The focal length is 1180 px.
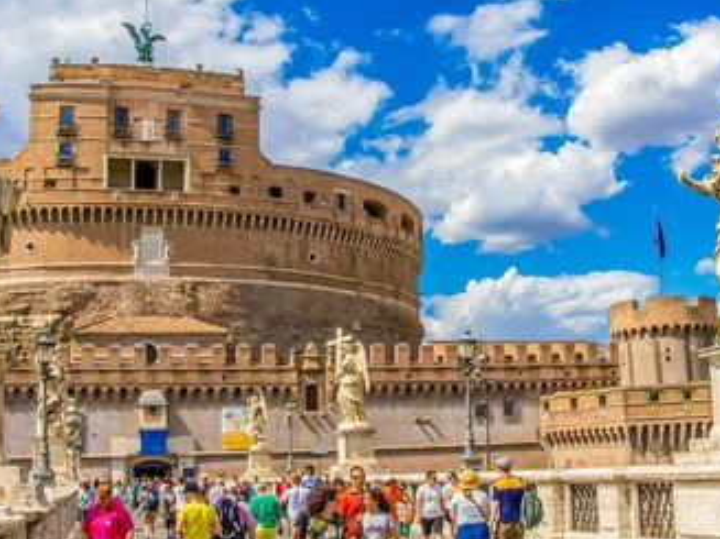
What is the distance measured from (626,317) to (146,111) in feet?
109

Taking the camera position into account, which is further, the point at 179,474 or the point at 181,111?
the point at 181,111

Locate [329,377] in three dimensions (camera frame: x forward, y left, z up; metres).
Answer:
(63.37, 1.61, -5.75)

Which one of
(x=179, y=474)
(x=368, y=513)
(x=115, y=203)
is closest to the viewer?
(x=368, y=513)

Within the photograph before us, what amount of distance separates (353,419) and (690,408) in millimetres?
28790

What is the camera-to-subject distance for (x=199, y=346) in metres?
67.7

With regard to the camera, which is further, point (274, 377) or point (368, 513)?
point (274, 377)

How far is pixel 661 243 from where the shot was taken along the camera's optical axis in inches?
2947

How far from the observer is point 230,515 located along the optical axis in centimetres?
1301

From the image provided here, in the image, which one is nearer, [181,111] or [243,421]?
[243,421]

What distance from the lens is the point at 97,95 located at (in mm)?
75171

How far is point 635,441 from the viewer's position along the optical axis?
52223 mm

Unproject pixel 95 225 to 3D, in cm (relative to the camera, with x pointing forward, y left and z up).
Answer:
(7328, 1597, 268)

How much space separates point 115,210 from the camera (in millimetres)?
73428

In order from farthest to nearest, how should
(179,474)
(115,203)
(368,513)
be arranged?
(115,203) → (179,474) → (368,513)

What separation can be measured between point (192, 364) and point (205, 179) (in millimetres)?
17037

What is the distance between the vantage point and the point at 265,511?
15829 mm

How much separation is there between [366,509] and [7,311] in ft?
211

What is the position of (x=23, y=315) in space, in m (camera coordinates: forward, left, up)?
(71.72, 19.81, -2.72)

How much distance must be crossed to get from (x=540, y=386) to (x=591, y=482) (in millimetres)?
52780

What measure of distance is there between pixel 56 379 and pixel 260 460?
9.00 metres

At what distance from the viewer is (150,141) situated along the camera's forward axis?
76065 millimetres

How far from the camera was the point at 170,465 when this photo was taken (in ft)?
202
